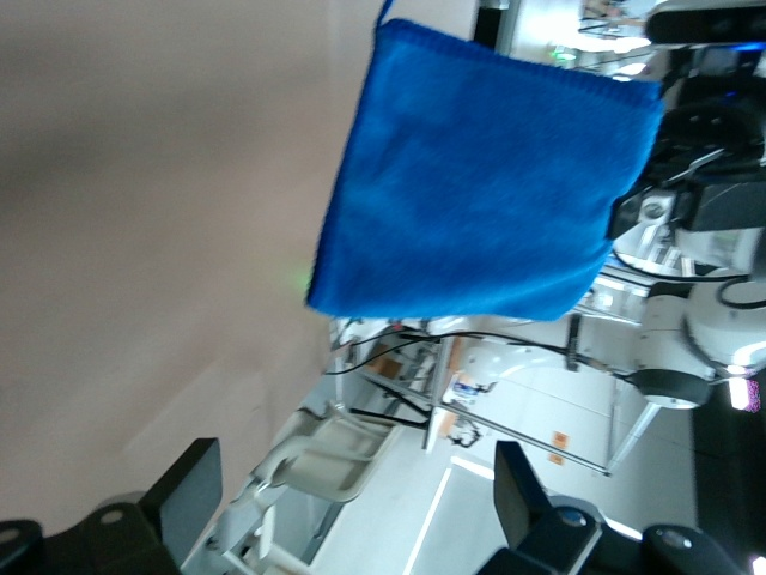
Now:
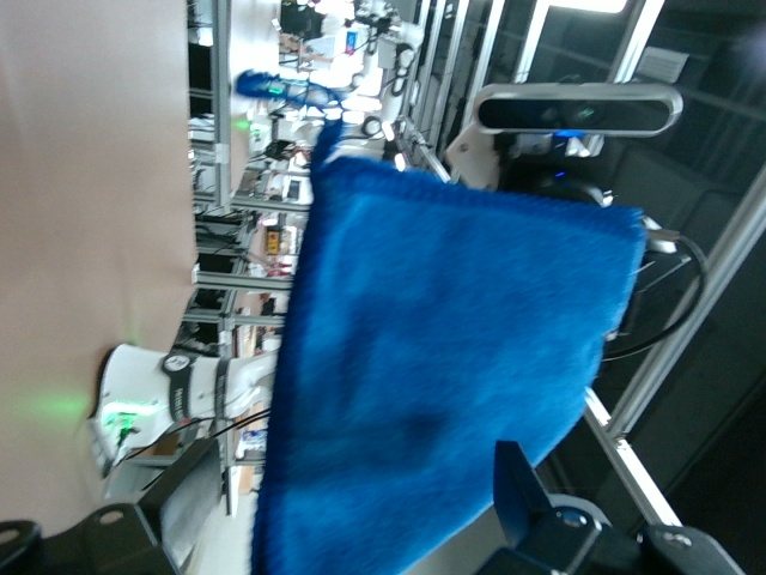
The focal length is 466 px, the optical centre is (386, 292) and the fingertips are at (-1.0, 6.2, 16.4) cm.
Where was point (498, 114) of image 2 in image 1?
[672, 27]
